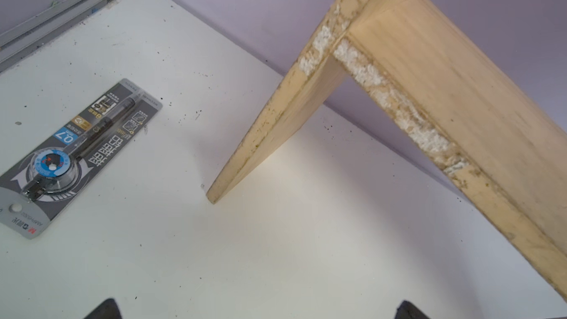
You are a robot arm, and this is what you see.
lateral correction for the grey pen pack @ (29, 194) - Left.
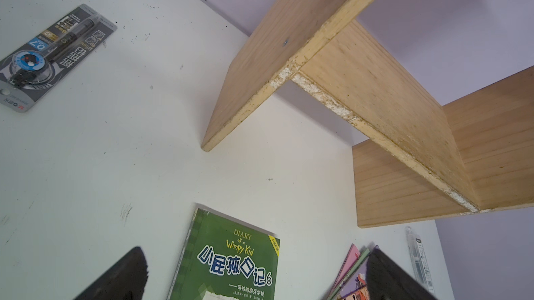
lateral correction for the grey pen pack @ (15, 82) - Left.
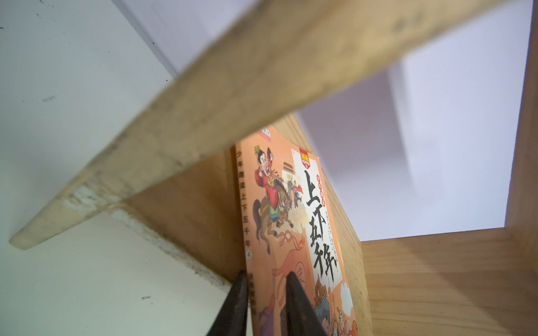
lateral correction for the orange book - Right.
